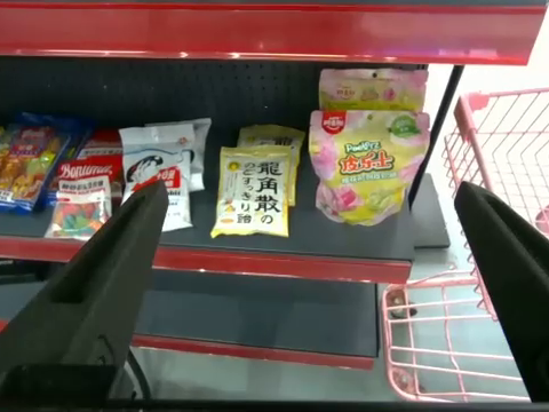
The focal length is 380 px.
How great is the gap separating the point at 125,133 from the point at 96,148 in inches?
3.74

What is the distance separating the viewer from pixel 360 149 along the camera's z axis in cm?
54.5

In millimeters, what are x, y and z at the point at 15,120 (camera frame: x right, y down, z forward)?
(-556, -183, 812)

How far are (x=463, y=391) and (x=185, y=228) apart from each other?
76.1 centimetres

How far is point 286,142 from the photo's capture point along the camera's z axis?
2.427 feet

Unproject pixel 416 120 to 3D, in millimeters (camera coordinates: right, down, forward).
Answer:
(202, -121, 528)

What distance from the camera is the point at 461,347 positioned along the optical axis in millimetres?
1003

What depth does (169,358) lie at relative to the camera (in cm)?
101.1

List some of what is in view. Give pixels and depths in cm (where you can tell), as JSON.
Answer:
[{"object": "pink pouch", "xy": [366, 160], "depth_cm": 55.3}, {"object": "pink wire cart", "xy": [540, 218]}]

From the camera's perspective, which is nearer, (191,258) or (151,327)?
(191,258)

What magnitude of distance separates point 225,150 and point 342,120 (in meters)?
0.267

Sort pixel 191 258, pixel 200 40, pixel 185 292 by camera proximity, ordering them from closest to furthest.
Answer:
pixel 200 40 → pixel 191 258 → pixel 185 292

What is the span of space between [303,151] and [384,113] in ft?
0.772

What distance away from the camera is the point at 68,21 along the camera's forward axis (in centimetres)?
30.5

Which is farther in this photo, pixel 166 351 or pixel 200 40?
pixel 166 351

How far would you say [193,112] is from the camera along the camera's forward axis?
77.4 centimetres

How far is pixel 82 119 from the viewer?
2.657 feet

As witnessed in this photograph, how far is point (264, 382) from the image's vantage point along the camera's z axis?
967mm
